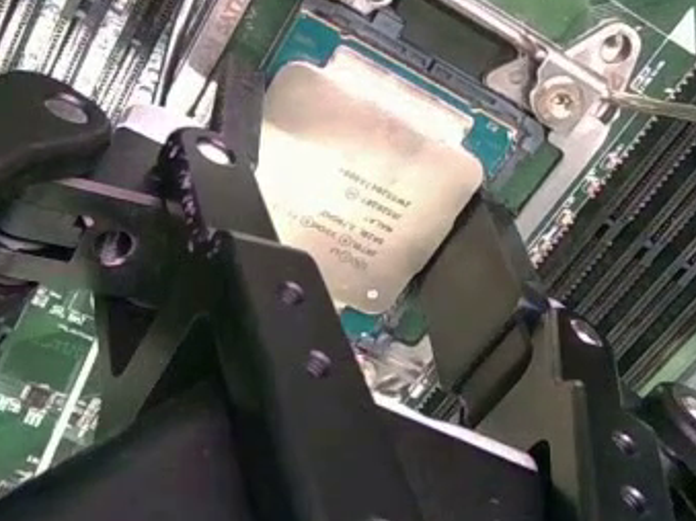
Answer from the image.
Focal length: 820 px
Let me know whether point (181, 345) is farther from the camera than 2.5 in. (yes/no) Yes.
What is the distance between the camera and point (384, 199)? About 5.8 in.
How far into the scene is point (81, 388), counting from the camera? About 7.2 in.
